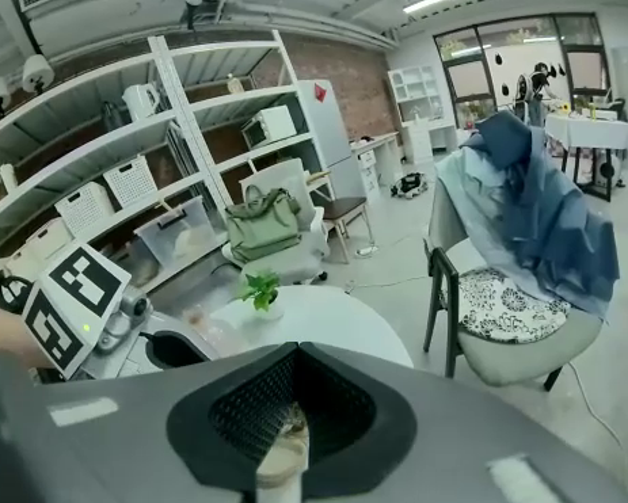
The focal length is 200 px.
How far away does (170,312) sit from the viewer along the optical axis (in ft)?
4.75

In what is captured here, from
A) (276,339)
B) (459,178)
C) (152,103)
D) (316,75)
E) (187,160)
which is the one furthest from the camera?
(316,75)

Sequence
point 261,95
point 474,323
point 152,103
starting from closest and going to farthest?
1. point 474,323
2. point 152,103
3. point 261,95

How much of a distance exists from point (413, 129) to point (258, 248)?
12.279 ft

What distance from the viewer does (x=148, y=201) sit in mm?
916

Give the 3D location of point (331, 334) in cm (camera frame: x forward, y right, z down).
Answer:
(31.3, 2.8, 13.1)

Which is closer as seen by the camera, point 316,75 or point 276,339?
point 276,339

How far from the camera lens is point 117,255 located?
2.802 feet

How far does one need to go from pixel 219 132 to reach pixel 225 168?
72.9 cm

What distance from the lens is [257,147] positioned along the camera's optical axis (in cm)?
162.9

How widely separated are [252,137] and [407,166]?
3.00 meters

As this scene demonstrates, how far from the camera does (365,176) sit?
7.733 feet

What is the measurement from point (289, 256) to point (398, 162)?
8.736 feet

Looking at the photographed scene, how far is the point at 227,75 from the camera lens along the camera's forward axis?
1.47 metres

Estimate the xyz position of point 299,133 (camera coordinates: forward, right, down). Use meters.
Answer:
(1.641, -0.124, -1.036)

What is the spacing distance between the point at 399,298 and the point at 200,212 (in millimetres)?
1261

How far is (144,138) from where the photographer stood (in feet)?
3.30

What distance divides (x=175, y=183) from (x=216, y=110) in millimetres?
637

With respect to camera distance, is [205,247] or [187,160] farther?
[187,160]

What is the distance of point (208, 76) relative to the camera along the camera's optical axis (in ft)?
4.35

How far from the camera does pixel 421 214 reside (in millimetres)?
1862

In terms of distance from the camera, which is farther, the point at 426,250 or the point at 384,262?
the point at 384,262

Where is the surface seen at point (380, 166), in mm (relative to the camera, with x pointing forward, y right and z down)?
(2789, 977, -1237)
